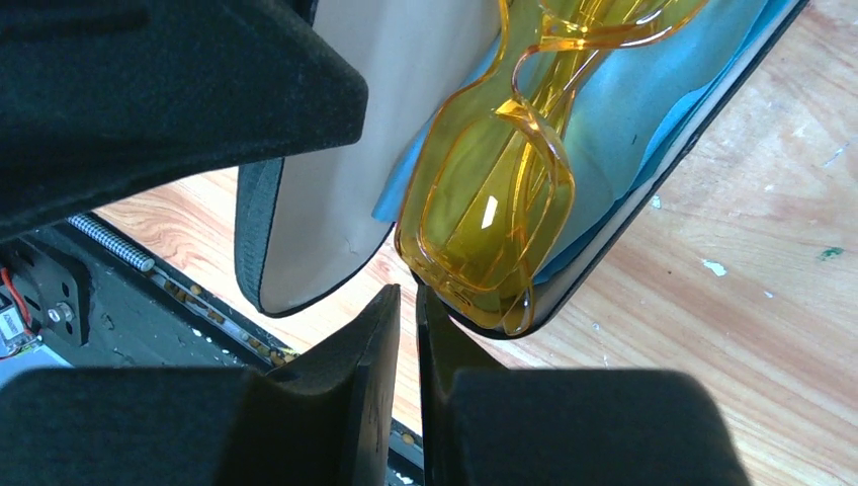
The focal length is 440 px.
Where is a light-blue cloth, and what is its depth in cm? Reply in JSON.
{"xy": [654, 81], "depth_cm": 10.5}
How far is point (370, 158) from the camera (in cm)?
11.3
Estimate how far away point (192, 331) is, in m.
0.25
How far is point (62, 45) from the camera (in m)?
0.05
